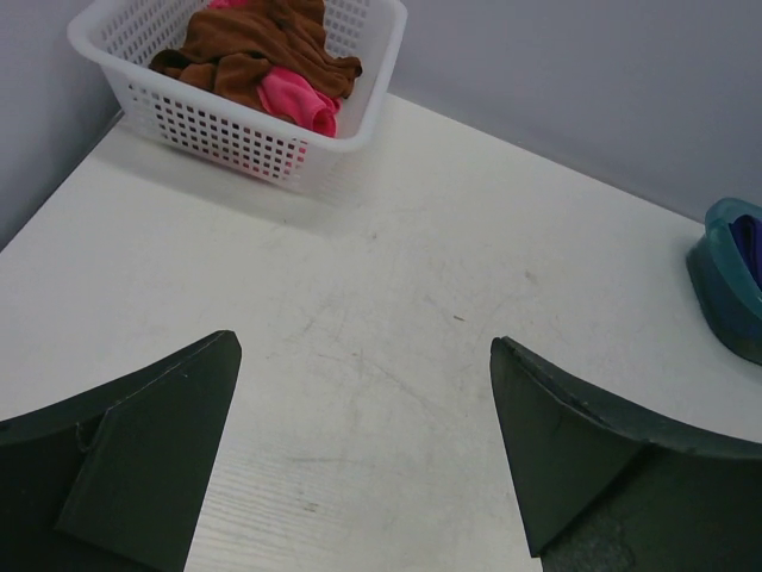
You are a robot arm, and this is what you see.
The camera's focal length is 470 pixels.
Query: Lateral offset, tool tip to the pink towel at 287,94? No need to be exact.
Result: 98 mm to the left
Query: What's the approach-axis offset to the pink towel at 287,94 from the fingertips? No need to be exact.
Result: ~394 mm
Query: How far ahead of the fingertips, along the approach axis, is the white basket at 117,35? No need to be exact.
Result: ~368 mm
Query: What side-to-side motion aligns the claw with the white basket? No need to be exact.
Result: 242 mm to the left
